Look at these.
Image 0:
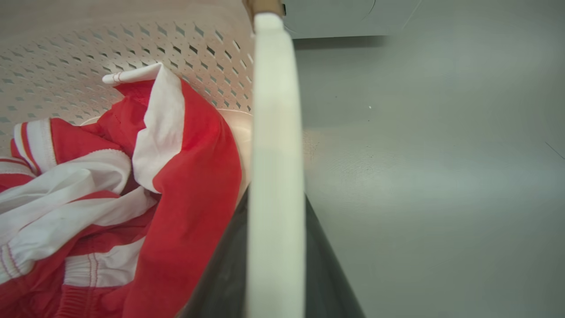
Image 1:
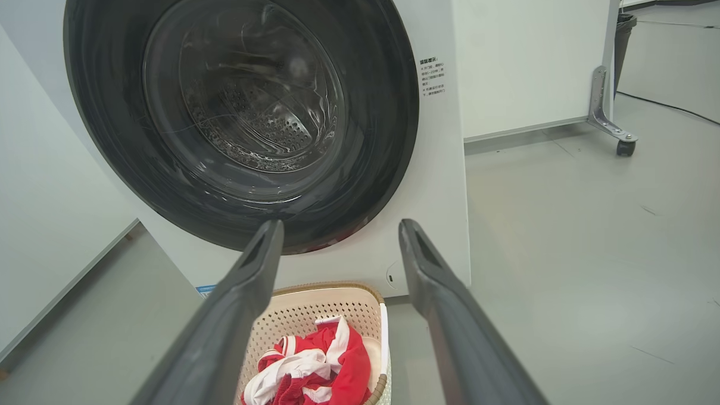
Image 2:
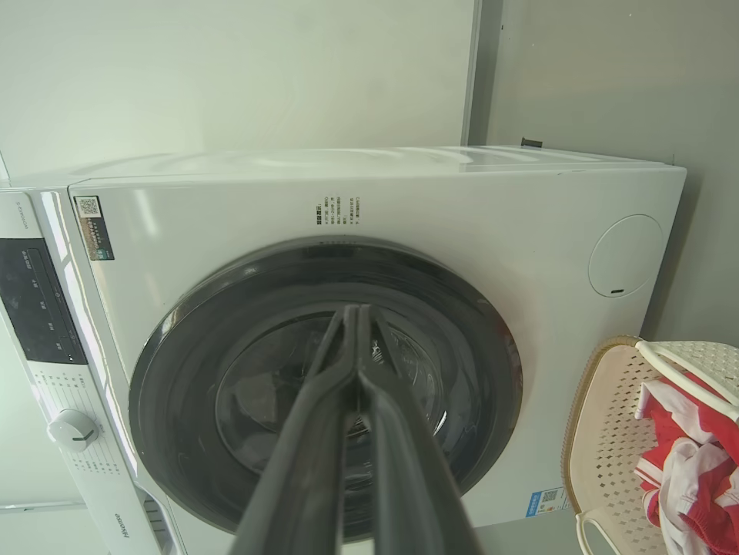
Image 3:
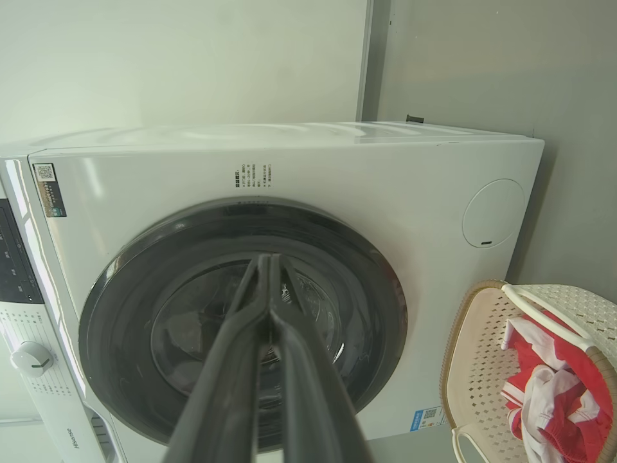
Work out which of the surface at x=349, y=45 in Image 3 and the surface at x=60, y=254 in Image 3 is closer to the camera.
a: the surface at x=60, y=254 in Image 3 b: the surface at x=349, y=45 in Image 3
a
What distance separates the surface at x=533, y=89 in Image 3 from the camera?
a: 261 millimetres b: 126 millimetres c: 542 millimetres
c
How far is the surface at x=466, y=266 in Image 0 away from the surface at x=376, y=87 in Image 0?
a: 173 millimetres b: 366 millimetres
a
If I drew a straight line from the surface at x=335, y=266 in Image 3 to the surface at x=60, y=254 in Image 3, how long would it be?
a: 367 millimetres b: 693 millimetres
a
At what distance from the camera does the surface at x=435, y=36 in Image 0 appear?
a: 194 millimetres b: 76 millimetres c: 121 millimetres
a
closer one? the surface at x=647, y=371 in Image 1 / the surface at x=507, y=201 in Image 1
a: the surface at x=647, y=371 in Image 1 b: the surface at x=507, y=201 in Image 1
a
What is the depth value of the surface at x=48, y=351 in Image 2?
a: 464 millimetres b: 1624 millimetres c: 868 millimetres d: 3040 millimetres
a
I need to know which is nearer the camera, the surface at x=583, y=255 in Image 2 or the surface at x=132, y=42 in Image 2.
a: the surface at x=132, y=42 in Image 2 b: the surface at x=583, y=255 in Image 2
b
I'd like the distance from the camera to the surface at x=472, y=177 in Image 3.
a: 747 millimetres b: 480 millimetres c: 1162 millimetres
b
